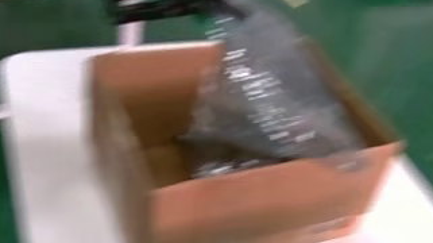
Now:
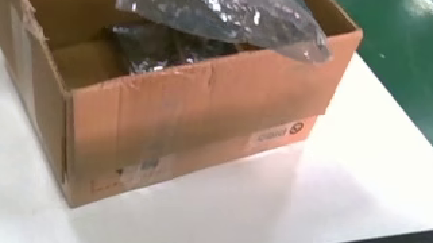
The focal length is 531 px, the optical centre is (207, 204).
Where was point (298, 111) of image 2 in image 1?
[344, 210]
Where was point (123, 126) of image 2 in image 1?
[192, 219]
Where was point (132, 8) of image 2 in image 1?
[208, 131]
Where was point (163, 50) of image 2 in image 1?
[227, 153]
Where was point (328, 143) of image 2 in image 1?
[372, 238]
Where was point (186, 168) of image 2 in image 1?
out of view
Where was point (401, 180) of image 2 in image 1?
out of view
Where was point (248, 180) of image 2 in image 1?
out of view
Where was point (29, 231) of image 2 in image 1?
out of view
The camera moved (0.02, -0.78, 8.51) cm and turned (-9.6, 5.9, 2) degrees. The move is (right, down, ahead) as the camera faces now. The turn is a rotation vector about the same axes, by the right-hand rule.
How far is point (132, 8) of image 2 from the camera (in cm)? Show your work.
In image 1: (208, 131)
Lens distortion: small
With the camera's turn undone = (208, 131) rotated by (9.6, -5.9, -2) degrees = (148, 38)
Shift in y = 38 − 8 = 30 px
Pixels from centre = 38 − 204 = -166 px
Depth = (focal length × move down − pixels from centre × move ahead) / shift = (531 × (-0.78) − (-166) × 8.51) / 30 = (-414.18 − (-1412.66)) / 30 = 998.48 / 30 = 33.3 cm
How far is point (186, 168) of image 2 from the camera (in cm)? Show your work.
In image 1: out of view, so can't triangulate
Depth by eye ≈ 58.1 cm
